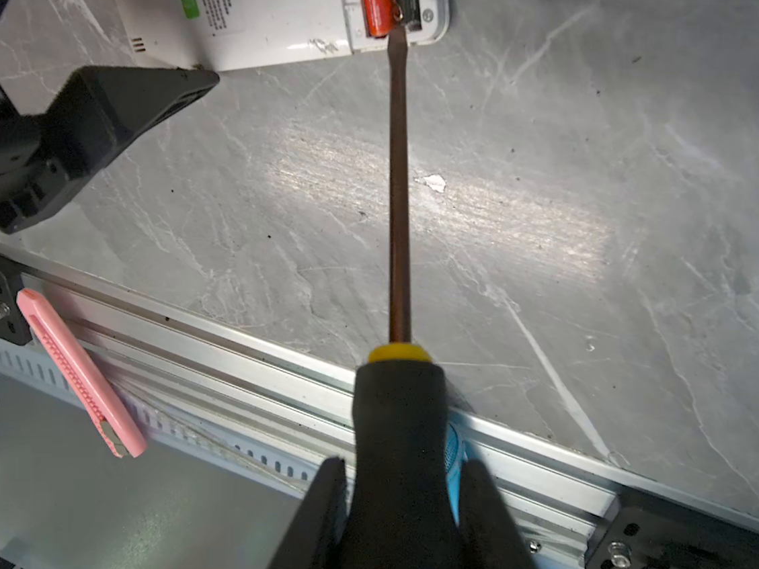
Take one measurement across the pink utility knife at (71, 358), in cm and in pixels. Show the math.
Actual span ≈ 14.0 cm
Opposite edges: (26, 288), (136, 456)
Span in pixels = √((136 - 26)² + (456 - 288)²) = 201 px
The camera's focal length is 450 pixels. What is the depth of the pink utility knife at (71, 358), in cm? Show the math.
Distance from the camera = focal length × actual span / span in pixels = 450 × 14.0 / 201 = 31.3 cm
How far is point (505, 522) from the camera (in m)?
0.073
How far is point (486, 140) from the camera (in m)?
0.187
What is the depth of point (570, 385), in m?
0.227
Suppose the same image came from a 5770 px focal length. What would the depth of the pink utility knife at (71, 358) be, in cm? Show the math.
Distance from the camera = focal length × actual span / span in pixels = 5770 × 14.0 / 201 = 401.9 cm
